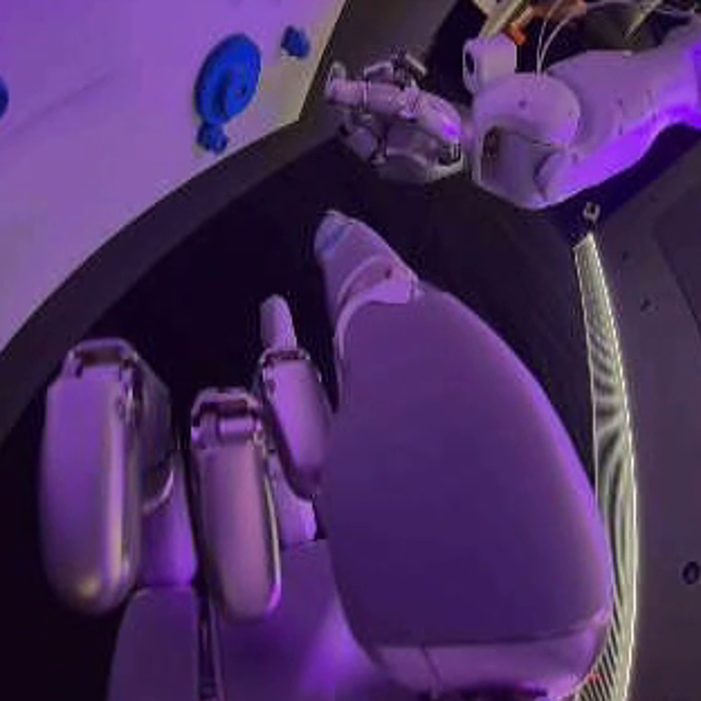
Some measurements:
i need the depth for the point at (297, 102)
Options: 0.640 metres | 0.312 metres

0.312 metres

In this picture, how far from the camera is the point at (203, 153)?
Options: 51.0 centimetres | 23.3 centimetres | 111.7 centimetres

23.3 centimetres

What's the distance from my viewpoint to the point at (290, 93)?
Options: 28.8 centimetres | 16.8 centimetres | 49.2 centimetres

28.8 centimetres

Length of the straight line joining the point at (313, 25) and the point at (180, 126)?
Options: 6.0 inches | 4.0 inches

6.0 inches

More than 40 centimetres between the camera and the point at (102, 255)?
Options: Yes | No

No

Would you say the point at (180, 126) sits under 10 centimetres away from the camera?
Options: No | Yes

No

